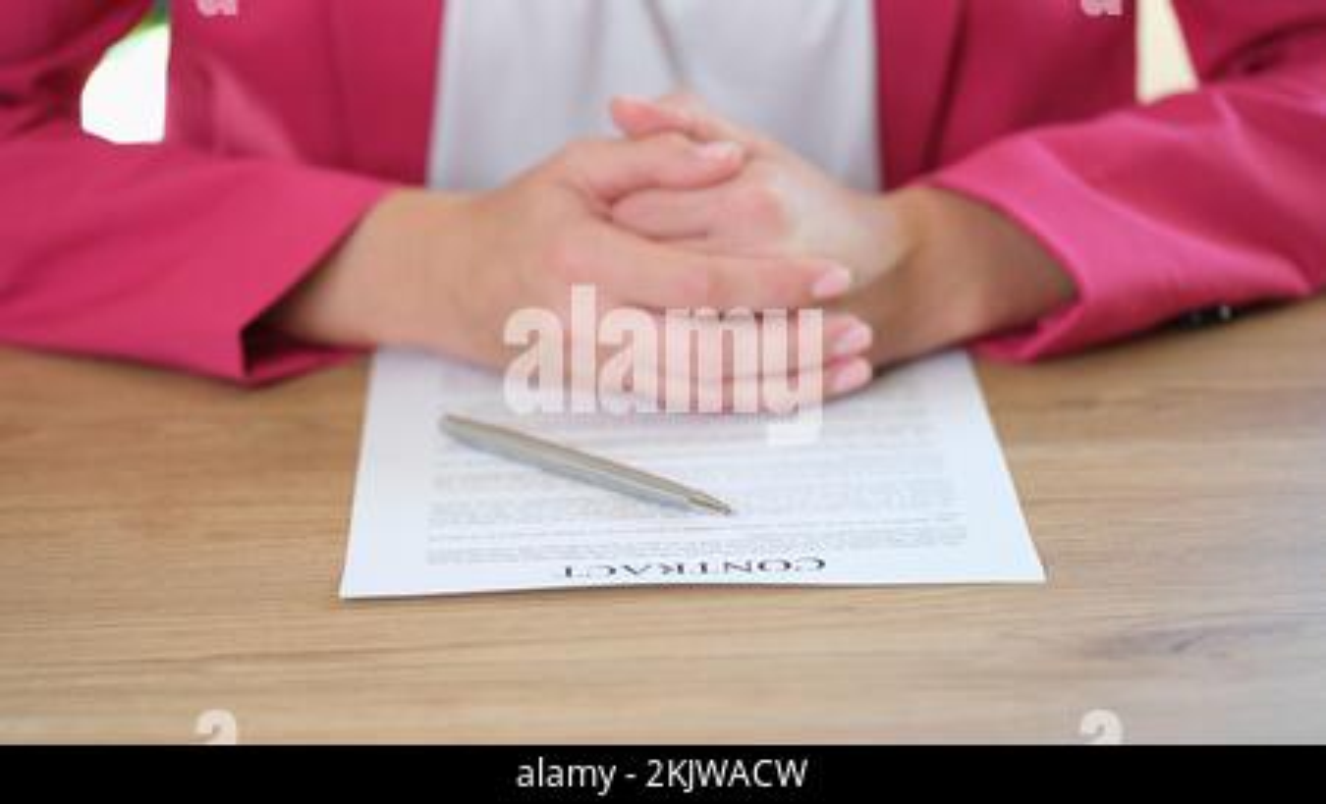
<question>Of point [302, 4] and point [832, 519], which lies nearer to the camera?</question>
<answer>point [832, 519]</answer>
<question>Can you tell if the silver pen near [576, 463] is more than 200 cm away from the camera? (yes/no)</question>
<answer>no</answer>
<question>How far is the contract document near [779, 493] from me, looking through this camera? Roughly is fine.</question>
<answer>90 cm</answer>
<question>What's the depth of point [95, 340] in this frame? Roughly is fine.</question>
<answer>99 cm</answer>
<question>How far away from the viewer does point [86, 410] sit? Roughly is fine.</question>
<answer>96 cm</answer>
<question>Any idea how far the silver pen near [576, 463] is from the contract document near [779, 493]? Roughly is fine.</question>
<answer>7 cm</answer>
